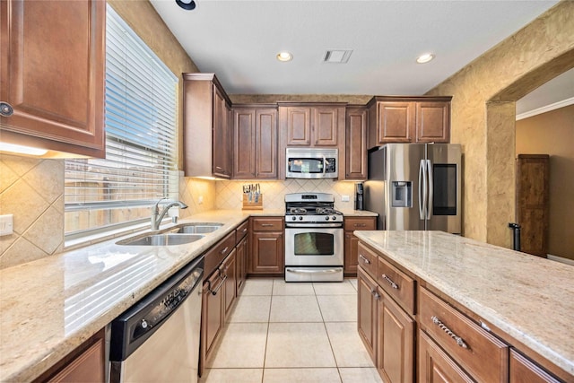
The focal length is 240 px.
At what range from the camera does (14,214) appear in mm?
1012

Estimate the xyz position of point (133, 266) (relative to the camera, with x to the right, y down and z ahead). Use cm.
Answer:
(-67, 33, 103)

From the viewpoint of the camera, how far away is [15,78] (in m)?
0.71

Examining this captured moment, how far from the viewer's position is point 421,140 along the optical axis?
128 inches

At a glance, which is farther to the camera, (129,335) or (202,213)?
(202,213)

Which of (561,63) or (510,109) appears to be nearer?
(561,63)

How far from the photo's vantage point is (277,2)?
6.15ft

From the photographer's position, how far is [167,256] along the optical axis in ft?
3.87

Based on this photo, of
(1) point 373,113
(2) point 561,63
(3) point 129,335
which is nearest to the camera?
(3) point 129,335

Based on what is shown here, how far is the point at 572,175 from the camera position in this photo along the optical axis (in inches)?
152

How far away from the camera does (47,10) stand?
2.61 ft

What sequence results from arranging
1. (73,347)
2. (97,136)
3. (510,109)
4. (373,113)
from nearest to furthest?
(73,347)
(97,136)
(510,109)
(373,113)

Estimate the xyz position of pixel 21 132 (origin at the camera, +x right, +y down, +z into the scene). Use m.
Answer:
(-0.82, -0.18, 0.73)

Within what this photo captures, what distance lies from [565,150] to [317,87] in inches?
170

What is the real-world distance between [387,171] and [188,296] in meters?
2.61

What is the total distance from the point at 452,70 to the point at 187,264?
3.68 meters

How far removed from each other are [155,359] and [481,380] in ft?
3.60

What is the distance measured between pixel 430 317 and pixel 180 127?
2.61 metres

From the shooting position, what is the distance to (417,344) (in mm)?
1057

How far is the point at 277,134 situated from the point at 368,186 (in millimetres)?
1549

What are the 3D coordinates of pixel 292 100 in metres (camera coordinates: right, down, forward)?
(0.09, -1.44, 3.73)

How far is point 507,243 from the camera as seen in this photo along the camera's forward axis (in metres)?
2.61
